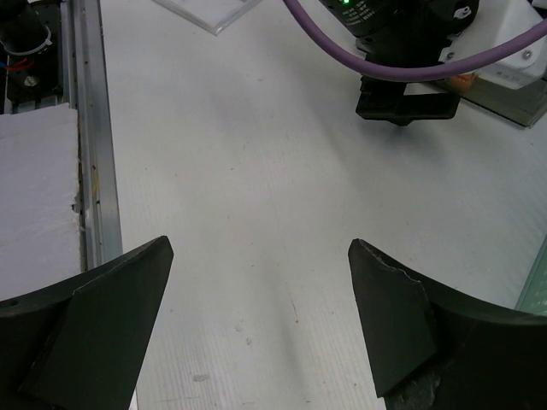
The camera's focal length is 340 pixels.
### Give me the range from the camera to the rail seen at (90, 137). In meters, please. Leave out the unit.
0.432

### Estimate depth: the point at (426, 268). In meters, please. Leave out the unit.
0.333

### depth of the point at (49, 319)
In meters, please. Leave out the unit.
0.070

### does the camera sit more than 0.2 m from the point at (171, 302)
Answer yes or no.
yes

